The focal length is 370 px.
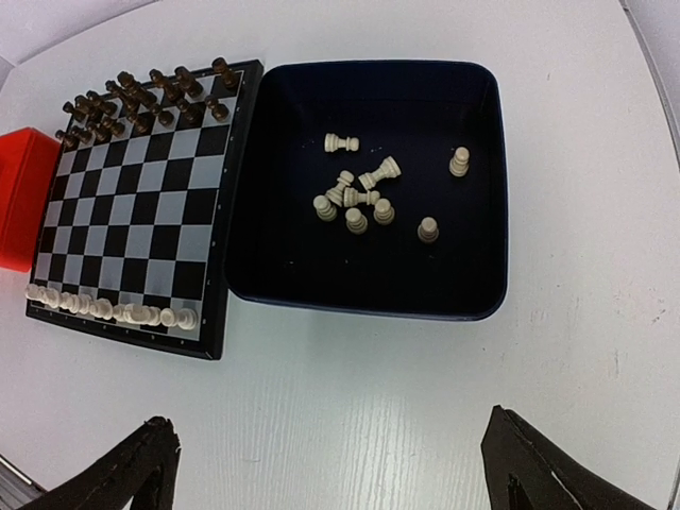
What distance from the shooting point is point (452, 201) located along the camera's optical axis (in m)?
0.270

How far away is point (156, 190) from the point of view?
1.027 ft

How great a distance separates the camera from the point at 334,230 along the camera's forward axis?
285 millimetres

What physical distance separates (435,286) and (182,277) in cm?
20.3

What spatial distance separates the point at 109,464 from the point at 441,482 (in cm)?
24.7

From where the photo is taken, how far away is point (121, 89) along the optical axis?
0.320 meters

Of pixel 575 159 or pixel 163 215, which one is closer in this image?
pixel 575 159

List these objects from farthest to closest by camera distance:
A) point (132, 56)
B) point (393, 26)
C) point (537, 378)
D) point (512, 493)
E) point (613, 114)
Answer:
point (132, 56) > point (393, 26) > point (613, 114) > point (537, 378) > point (512, 493)

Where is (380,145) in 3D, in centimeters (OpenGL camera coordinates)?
(4.0, 9.1, -29.2)

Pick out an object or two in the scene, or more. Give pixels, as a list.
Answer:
- dark blue tray (361, 303)

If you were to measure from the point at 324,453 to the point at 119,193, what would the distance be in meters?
0.308

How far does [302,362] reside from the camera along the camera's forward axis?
10.64 inches

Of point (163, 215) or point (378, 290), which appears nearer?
point (378, 290)

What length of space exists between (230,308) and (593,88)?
39.4 centimetres

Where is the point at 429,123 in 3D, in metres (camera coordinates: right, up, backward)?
(0.082, 0.111, -0.287)

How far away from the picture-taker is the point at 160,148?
32.3 centimetres

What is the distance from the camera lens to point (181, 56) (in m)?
0.370

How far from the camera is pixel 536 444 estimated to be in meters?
0.070
